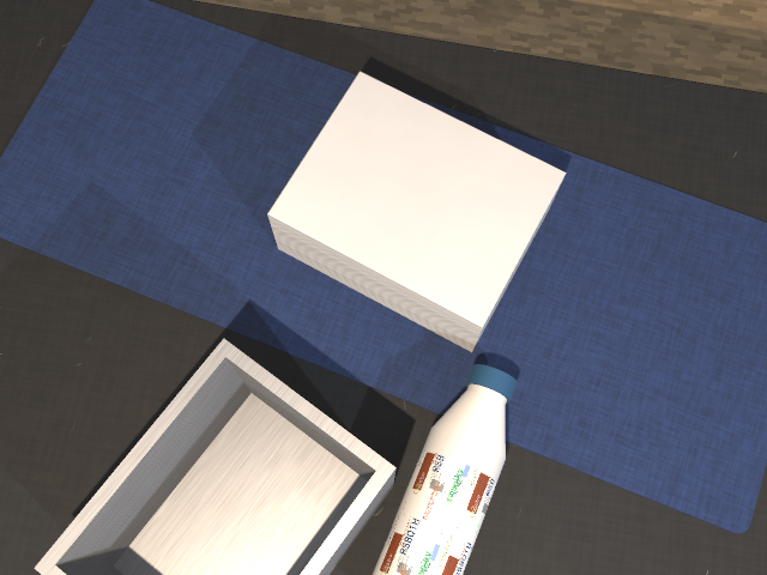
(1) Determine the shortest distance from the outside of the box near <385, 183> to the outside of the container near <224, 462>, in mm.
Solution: Around 87 millimeters.
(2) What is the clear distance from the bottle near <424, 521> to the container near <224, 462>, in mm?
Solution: Around 9 millimeters.
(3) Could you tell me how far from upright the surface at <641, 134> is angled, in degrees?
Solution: Around 90°.
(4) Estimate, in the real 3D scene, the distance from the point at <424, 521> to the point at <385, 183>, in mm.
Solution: Around 209 millimeters.
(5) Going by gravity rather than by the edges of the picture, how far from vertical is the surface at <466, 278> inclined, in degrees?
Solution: Around 90°.
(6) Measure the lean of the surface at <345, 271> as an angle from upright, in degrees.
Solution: Around 0°.
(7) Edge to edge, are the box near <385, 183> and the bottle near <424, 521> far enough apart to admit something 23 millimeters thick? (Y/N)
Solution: N.
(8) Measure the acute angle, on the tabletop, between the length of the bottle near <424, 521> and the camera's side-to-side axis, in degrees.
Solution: Around 67°.
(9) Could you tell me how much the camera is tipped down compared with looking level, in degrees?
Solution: Around 72°.
